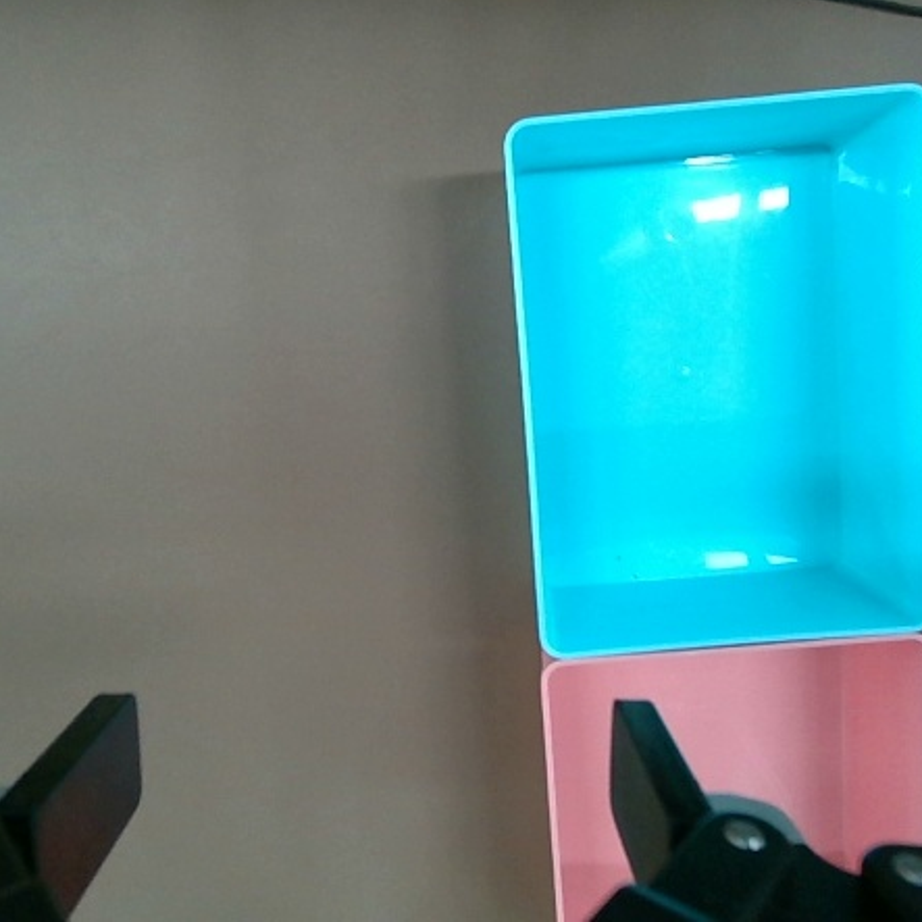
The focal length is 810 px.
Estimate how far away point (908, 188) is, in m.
0.47
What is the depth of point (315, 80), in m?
0.55
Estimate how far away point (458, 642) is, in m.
0.60
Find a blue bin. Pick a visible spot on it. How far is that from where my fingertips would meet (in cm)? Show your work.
Where the fingertips would meet: pixel (382, 718), depth ≈ 16.4 cm
Blue bin: pixel (725, 261), depth ≈ 55.9 cm
Ahead = object depth - fingertip depth = 55.9 - 16.4 = 39.5 cm
Right of the fingertips ≈ 21.2 cm
Down from the fingertips ≈ -17.4 cm
Total distance = √(ahead² + right² + down²) = √(39.5² + 21.2² + (-17.4)²) = 48.1 cm
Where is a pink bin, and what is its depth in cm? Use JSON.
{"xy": [812, 729], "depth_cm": 59.5}
